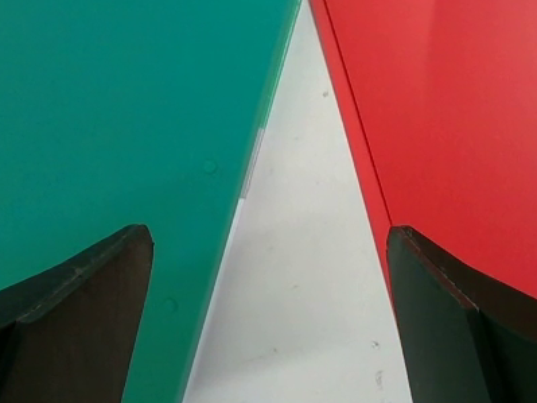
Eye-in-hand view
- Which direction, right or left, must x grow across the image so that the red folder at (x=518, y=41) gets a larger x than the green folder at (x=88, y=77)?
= right
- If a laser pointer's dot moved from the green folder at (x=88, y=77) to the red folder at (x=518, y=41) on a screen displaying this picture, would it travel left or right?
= right
